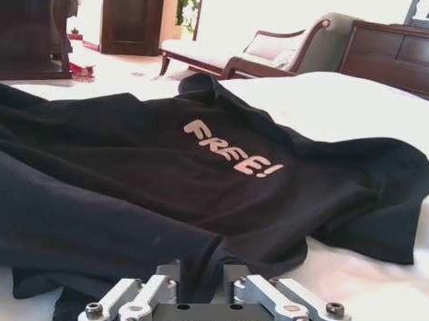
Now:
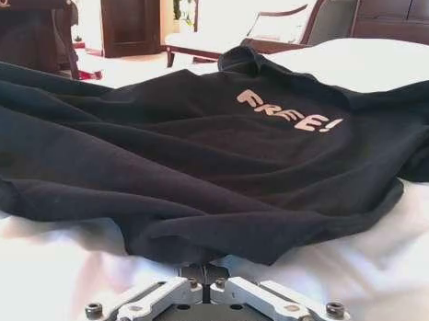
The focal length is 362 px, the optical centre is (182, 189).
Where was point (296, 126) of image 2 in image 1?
[236, 167]
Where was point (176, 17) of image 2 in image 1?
[178, 23]
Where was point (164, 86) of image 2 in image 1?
[101, 109]
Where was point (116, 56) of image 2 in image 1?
[112, 53]
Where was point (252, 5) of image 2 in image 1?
[254, 21]
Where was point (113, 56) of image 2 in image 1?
[110, 53]
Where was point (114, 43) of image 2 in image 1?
[112, 40]
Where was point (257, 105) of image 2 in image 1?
[204, 137]
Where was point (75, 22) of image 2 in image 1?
[73, 14]
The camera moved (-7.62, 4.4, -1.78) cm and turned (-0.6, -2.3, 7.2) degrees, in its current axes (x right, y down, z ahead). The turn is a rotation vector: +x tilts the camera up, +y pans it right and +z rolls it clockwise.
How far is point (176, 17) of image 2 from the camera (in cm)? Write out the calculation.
Match in image 1: (178, 23)
Lens distortion: small
Without the rotation = (178, 23) rotated by (0.6, 2.3, -7.2) degrees = (171, 19)
Shift in x = 171 − 176 = -5 px, too small to triangulate
Depth ≈ 541.0 cm
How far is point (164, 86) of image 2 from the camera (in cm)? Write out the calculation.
Match in image 1: (101, 109)
Lens distortion: small
Without the rotation = (101, 109) rotated by (0.6, 2.3, -7.2) degrees = (106, 116)
Shift in x = 106 − 164 = -58 px
Pixels from centre = 106 − 182 = -76 px
Depth = (focal length × move right − pixels from centre × move ahead) / shift = (362 × (-7.62) − (-76) × (-1.78)) / (-58) = (-2758.44 − 135.28) / (-58) = -2893.72 / (-58) = 49.9 cm
